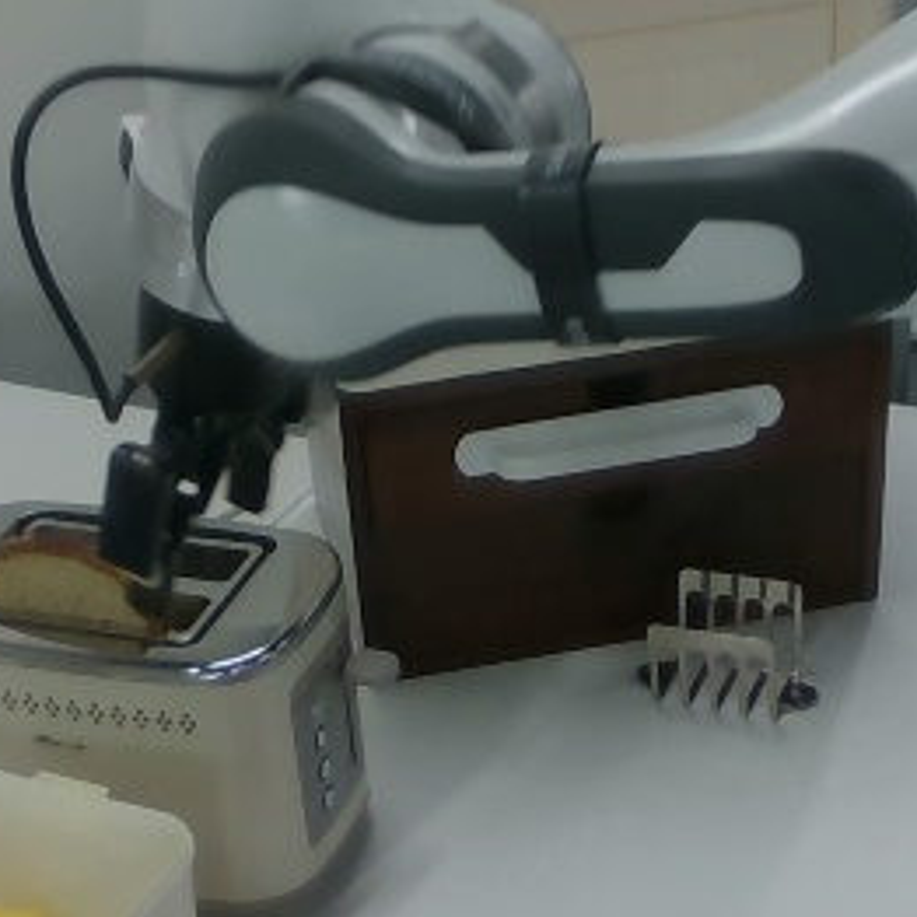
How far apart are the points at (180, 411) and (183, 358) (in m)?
0.028
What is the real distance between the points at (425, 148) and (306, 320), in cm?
7.0
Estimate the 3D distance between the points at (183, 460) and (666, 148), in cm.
32.2
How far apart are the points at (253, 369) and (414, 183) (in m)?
0.218
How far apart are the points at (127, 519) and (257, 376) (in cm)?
8.5
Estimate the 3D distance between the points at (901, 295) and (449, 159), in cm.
15.4
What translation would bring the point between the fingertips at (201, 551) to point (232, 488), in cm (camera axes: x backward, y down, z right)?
-2.7, -3.2, 1.3
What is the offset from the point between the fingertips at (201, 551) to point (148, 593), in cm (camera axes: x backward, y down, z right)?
5.3, 2.1, -1.9
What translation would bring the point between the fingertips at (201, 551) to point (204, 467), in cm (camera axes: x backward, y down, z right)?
7.4, -3.5, 0.8
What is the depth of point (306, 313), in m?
0.729
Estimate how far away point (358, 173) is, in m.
0.706
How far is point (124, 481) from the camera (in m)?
0.917
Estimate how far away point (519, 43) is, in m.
0.785
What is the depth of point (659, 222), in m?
0.672
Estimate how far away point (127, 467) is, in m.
0.913
